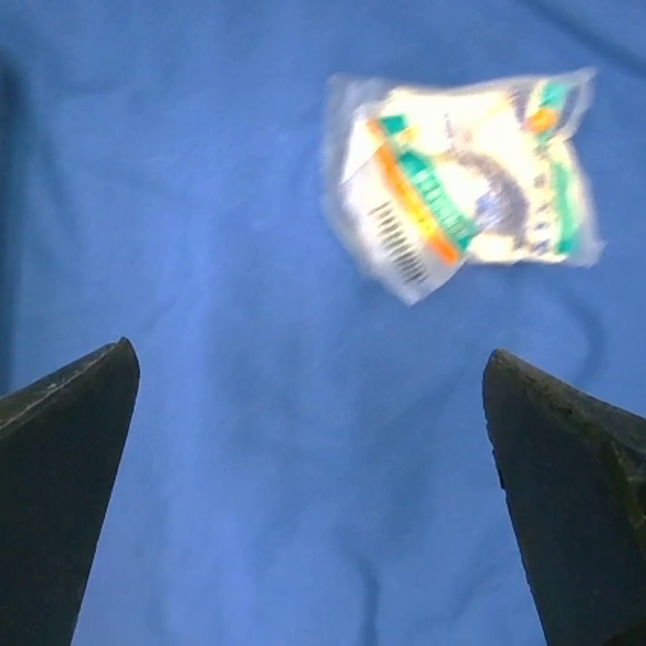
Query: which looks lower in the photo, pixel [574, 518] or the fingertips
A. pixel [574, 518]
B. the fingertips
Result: A
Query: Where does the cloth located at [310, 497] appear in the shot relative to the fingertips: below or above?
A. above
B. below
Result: B
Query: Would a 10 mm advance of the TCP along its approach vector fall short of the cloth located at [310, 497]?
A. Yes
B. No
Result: A
